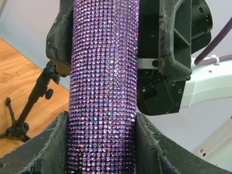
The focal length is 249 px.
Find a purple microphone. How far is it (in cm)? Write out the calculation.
Position in the image: (103, 35)
Edge pixels: (70, 86), (136, 88)
Size in pixels = √((136 - 70)² + (88 - 86)²) = 66 px
Physical size ≈ 3.6 cm
Depth = focal length × physical size / size in pixels = 249 × 3.6 / 66 = 13.6 cm
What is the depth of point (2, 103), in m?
0.602
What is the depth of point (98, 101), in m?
0.125
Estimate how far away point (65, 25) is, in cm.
14.3
